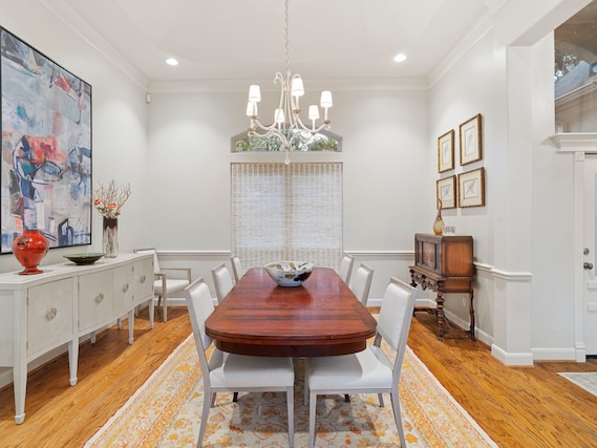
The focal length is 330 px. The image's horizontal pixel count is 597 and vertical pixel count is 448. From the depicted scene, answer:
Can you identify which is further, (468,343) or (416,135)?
(416,135)

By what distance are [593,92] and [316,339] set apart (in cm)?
357

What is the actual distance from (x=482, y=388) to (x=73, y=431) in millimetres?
2749

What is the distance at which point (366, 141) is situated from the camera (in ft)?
15.6

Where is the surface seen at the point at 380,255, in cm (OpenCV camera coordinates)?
(118, 46, 475)

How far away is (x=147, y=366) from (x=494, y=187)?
11.6 feet

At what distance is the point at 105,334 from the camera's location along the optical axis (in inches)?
142

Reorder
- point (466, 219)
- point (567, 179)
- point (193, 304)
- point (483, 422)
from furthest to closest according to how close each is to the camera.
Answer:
point (466, 219) > point (567, 179) > point (483, 422) > point (193, 304)

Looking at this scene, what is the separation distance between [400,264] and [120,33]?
4484 mm

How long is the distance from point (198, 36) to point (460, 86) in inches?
120

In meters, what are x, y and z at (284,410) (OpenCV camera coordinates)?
(-0.09, 1.22, 2.13)

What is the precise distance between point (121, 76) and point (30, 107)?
1696 mm

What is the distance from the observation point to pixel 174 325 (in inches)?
153

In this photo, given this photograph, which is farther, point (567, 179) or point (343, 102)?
point (343, 102)

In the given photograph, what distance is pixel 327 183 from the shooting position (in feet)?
15.7

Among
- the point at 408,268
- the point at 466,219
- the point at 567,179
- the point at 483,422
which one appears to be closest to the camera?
the point at 483,422

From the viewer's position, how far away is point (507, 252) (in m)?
2.89

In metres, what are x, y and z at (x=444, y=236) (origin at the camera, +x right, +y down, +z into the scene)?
(1.55, 0.13, 3.50)

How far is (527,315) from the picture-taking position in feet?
9.37

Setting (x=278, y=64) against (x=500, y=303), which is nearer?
(x=500, y=303)

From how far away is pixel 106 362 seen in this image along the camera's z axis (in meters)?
2.88

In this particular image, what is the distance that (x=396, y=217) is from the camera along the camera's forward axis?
476 cm

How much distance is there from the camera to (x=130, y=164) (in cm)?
425
